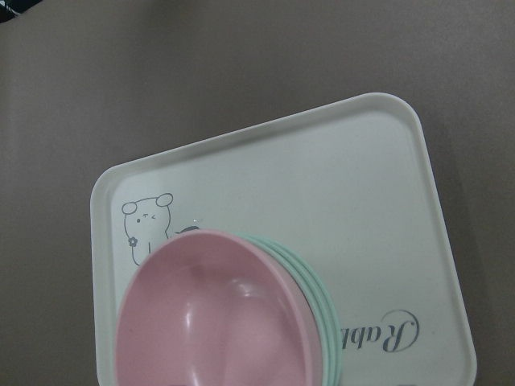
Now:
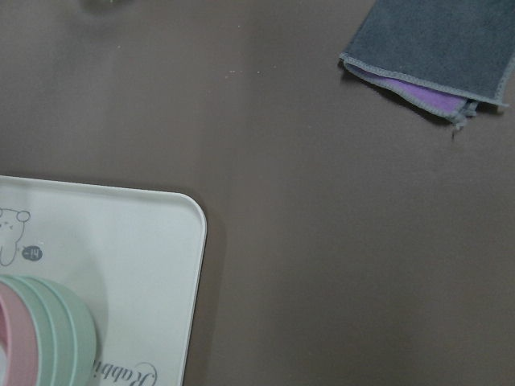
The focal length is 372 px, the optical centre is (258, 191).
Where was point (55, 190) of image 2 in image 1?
[195, 157]
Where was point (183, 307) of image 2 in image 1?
[420, 226]
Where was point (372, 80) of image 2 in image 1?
out of view
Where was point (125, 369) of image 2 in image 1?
[368, 328]
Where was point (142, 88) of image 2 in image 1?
[261, 11]
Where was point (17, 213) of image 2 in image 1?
[155, 199]
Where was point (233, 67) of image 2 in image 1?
out of view
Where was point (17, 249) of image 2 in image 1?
[169, 238]
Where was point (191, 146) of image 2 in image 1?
[351, 44]
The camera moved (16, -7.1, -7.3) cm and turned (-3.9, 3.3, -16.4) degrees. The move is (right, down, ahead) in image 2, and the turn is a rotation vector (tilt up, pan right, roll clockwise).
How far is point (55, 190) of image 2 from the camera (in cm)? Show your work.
Same point in image 1: (195, 157)
Lens distortion: small
Without the rotation = (195, 157) rotated by (3.9, -3.3, 16.4) degrees = (188, 111)
Shift in x = 188 - 55 = 133 px
Pixels from centre = 188 - 258 = -70 px
Depth = (focal length * move right - pixels from centre * move ahead) / shift = (372 * 16 - (-70) * (-7.3)) / 133 = (5952 - 511) / 133 = 5441 / 133 = 40.9 cm
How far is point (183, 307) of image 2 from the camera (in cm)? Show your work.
Same point in image 1: (420, 226)
Lens distortion: small
Without the rotation = (420, 226) rotated by (3.9, -3.3, 16.4) degrees = (382, 240)
Shift in x = 382 - 183 = 199 px
Pixels from centre = 382 - 258 = 124 px
Depth = (focal length * move right - pixels from centre * move ahead) / shift = (372 * 16 - 124 * (-7.3)) / 199 = (5952 - (-905.2)) / 199 = 6857.2 / 199 = 34.5 cm
